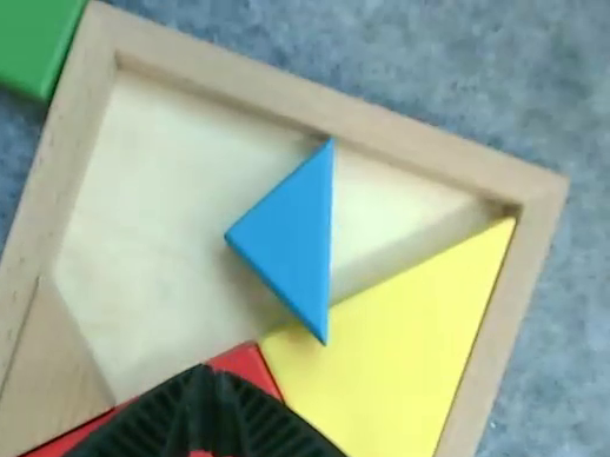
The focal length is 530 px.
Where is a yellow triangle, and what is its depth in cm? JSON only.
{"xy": [376, 390], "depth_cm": 12.6}
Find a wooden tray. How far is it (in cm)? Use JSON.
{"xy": [119, 290], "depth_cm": 12.7}
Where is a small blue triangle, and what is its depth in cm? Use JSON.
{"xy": [282, 237], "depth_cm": 12.0}
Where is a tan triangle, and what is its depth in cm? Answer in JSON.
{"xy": [53, 390], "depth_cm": 12.0}
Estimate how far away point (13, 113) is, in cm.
12.6
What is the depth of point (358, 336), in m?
0.125
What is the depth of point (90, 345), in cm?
12.7
